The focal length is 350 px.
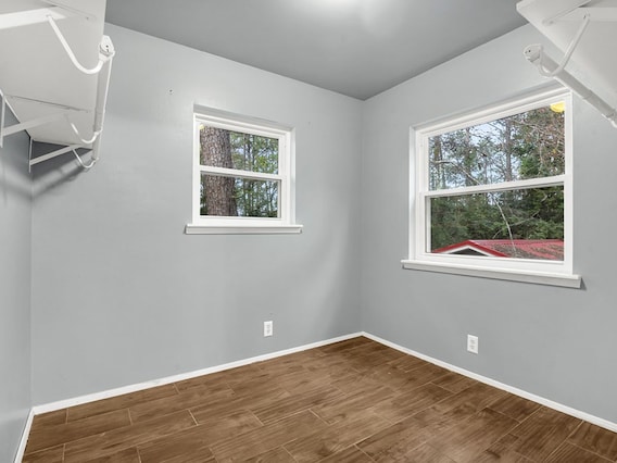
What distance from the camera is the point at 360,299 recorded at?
3608mm

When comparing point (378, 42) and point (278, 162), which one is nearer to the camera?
point (378, 42)

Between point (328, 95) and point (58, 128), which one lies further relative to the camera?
point (328, 95)

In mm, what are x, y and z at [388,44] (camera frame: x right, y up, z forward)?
(582, 1361, 2508)

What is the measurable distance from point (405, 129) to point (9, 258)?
2902 millimetres

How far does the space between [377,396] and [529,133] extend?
6.89 ft

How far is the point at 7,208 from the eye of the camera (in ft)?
5.01

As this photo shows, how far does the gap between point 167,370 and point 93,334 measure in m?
0.56

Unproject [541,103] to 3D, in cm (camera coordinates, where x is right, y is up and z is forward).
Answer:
(157, 86, 232)

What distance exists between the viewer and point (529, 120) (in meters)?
2.41

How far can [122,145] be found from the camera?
2.34m

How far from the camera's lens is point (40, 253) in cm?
211

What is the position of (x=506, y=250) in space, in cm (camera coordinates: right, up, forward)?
(146, -14, 253)

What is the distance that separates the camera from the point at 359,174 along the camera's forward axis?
11.7 ft

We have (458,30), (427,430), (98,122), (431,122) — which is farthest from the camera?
(431,122)

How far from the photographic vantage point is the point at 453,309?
2735 millimetres

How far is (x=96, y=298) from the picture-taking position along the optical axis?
7.44ft

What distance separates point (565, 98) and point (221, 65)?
243 centimetres

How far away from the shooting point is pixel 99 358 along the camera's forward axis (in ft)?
7.47

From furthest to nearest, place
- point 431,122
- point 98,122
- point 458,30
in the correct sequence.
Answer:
point 431,122 → point 458,30 → point 98,122

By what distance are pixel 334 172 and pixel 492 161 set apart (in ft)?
4.54

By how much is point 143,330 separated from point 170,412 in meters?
0.60
